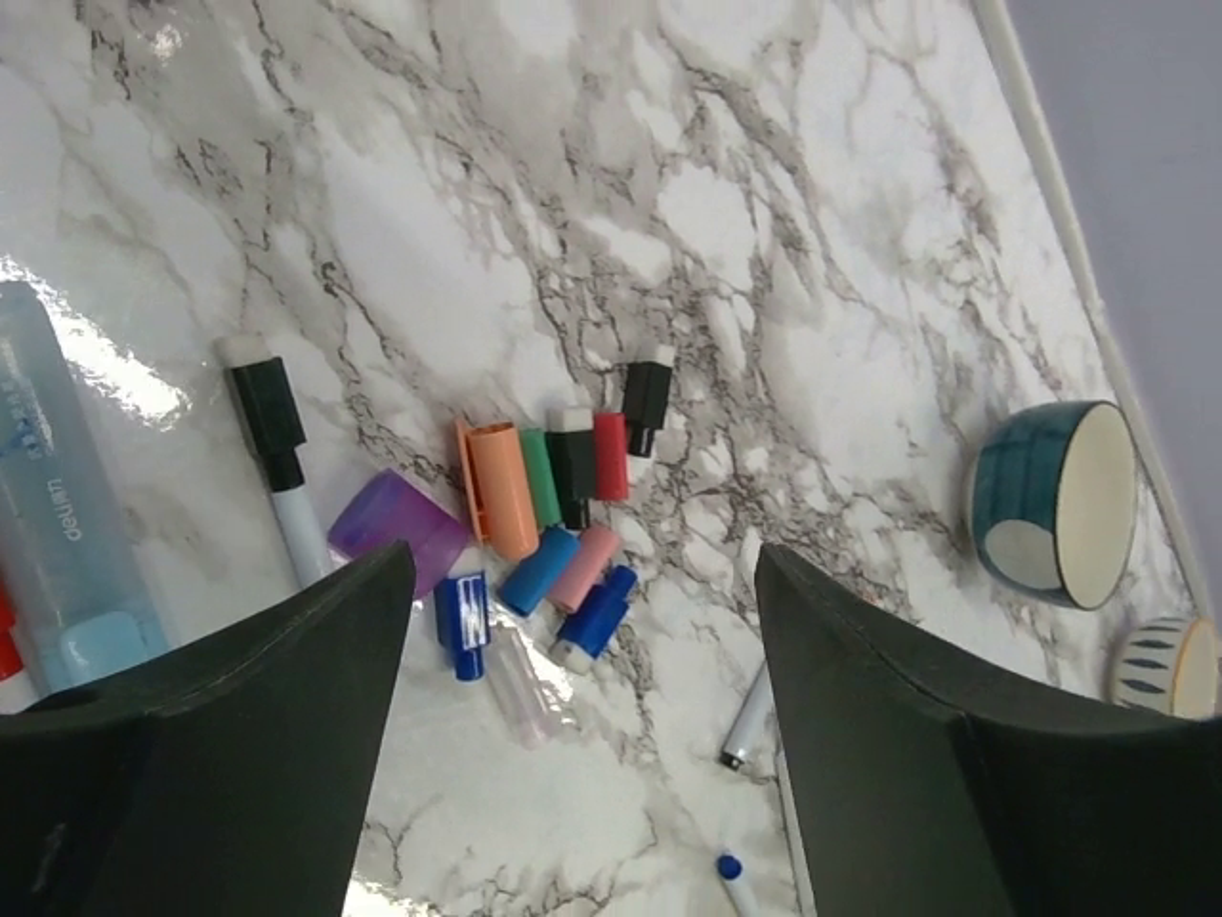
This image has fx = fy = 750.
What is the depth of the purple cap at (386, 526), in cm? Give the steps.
Actual size ≈ 3.3 cm
Endpoints: (353, 500), (445, 572)
Size in the image = √((445 - 353)² + (572 - 500)²) = 117 px
Depth = focal length · actual size / size in the image = 750 · 3.3 / 117 = 21.2 cm
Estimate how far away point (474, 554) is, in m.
0.234
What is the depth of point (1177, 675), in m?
0.537
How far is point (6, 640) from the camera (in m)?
0.159
